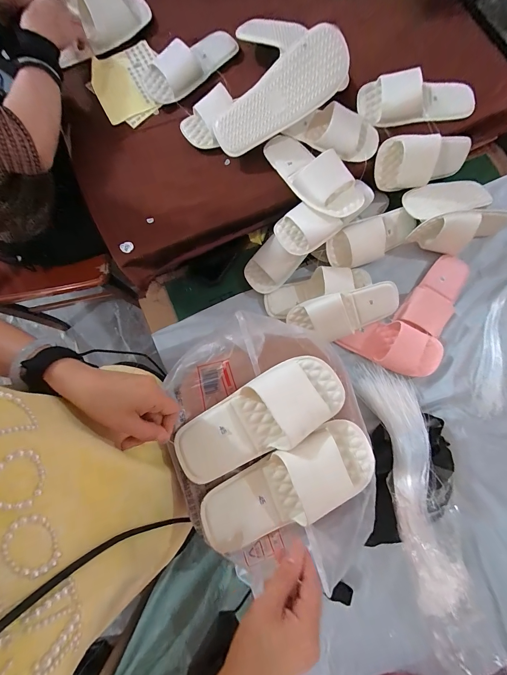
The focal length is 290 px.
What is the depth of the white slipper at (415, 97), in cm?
58.4
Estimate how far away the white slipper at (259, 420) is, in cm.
36.8
